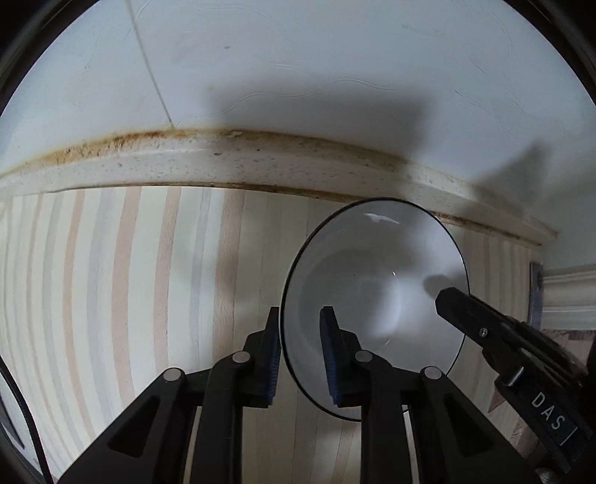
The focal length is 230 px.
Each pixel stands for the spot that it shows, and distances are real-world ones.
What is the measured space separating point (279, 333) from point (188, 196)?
138mm

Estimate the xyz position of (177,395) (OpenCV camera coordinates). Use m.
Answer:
(-0.039, 0.046, 0.054)

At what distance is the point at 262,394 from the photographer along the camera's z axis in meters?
0.062

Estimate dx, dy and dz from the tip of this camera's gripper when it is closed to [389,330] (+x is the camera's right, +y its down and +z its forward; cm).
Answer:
(6.6, 2.4, 2.2)

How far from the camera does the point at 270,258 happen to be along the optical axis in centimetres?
18.0

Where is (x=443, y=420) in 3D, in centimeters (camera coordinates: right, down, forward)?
(4.0, 4.7, 4.1)

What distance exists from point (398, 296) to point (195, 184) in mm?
185

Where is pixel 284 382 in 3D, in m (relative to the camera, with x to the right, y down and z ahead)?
(-0.013, 0.108, 0.166)

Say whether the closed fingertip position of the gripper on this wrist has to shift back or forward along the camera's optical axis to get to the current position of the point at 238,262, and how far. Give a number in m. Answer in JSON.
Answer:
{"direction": "forward", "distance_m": 0.043}

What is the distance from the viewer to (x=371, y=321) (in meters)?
0.154

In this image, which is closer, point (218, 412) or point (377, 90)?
point (218, 412)

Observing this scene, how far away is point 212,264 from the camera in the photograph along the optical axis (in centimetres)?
16.8

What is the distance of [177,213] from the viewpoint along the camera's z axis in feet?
0.543

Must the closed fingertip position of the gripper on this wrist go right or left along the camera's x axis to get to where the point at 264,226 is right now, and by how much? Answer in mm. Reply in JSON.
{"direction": "left", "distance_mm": 29}

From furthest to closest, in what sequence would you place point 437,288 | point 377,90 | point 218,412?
point 437,288 > point 377,90 > point 218,412

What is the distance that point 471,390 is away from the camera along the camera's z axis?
21.8cm

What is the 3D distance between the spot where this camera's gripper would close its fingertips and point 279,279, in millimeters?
52

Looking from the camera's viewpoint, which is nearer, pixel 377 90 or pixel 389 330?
pixel 377 90

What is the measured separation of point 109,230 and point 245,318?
0.471ft

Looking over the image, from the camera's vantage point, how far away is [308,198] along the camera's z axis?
19.4 centimetres

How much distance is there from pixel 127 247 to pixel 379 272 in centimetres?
20.0

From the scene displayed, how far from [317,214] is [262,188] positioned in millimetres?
53

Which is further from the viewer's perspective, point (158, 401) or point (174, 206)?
point (174, 206)

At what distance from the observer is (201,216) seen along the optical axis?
171 mm

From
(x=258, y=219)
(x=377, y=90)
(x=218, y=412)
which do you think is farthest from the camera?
(x=258, y=219)

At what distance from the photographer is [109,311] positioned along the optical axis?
0.453 feet

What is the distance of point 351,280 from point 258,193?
0.103 m
